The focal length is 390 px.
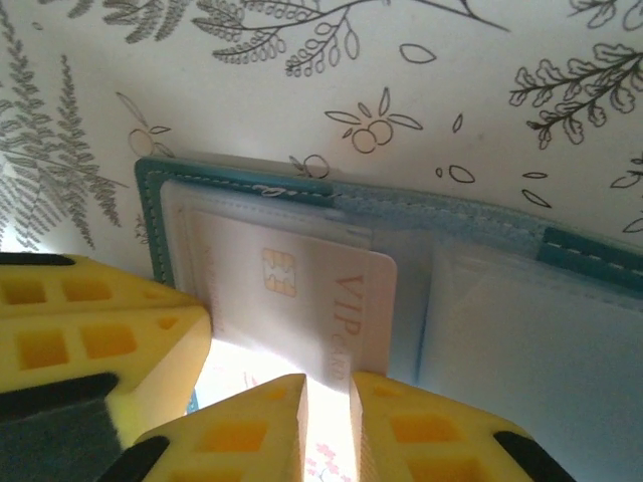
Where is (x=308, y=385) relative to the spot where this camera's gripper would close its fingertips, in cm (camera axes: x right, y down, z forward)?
(-0.5, 0.1, 0.6)

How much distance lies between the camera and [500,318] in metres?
0.08

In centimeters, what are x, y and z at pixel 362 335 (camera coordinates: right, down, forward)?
(0.8, 2.1, 8.5)

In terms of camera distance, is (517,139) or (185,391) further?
(185,391)

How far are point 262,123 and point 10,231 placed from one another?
0.427ft

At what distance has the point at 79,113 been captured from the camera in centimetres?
11.1

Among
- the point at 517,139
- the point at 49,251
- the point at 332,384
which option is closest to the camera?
the point at 517,139

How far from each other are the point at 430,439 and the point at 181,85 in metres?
0.09

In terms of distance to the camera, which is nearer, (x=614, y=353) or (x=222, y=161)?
(x=614, y=353)

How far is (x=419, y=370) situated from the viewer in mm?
87

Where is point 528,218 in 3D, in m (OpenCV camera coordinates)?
(0.038, -0.004, 0.073)

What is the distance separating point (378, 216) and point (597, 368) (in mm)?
50

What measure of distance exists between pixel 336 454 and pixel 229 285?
0.05m

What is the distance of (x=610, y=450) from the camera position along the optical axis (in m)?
0.08

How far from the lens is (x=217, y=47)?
85mm

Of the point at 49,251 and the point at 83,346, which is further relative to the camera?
the point at 49,251

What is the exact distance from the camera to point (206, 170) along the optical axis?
9.7 cm

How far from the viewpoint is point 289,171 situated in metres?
0.09

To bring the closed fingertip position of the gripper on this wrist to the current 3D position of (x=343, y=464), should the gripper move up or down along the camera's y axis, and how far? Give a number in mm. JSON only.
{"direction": "down", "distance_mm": 24}

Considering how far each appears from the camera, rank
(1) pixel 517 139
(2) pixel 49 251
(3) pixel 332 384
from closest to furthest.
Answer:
(1) pixel 517 139
(3) pixel 332 384
(2) pixel 49 251

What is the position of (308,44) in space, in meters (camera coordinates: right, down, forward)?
(-0.003, -0.039, 0.077)

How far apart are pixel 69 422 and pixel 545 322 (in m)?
0.09

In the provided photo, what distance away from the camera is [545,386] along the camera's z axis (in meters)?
0.08

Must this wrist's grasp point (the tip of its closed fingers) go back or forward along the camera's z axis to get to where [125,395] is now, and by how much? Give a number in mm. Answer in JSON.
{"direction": "back", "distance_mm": 21}

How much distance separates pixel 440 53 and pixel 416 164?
2.0 cm

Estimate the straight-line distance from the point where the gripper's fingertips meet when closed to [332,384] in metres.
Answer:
0.002

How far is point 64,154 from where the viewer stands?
0.12 meters
